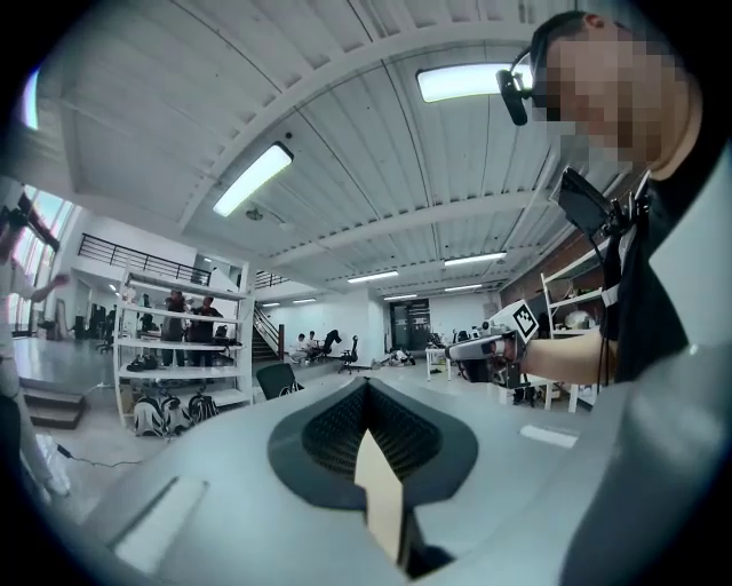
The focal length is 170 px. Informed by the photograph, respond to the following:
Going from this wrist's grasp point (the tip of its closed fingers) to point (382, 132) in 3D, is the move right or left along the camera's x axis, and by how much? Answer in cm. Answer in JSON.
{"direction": "right", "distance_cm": 14.8}

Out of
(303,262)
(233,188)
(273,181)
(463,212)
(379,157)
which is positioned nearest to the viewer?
(233,188)

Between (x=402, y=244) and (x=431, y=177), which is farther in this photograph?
(x=402, y=244)

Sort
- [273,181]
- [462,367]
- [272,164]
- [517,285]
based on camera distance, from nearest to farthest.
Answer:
[462,367]
[272,164]
[273,181]
[517,285]

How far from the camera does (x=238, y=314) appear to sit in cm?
285.1

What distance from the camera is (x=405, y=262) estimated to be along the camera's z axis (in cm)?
419.9

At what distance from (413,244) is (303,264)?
2589 mm

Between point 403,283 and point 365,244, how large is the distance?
115.55 inches

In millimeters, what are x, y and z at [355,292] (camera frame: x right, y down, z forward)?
(-320, -8, 5701)

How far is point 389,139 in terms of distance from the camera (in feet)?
4.14

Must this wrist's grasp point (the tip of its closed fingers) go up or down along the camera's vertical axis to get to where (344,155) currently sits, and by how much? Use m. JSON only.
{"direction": "up", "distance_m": 1.400}

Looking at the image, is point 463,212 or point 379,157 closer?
point 379,157

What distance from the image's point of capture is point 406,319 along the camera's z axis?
5.84 metres

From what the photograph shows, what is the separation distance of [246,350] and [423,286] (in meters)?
5.23

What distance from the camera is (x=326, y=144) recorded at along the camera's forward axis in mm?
1303

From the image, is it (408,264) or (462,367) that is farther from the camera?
(408,264)

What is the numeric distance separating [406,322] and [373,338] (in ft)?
4.29

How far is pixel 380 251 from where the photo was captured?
3566 mm

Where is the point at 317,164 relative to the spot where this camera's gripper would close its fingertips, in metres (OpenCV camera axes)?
(-0.494, -1.373, 1.399)

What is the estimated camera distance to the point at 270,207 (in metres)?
2.09

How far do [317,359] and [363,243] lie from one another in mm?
4444

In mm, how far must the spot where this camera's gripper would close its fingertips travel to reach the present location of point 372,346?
5455

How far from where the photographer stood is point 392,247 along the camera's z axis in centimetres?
341.9

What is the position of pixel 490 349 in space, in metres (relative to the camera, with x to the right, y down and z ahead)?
(0.222, 0.101, 0.260)

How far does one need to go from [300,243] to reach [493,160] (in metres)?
3.17

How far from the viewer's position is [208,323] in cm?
242.1

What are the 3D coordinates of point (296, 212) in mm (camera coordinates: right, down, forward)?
(-970, -1150, 2256)
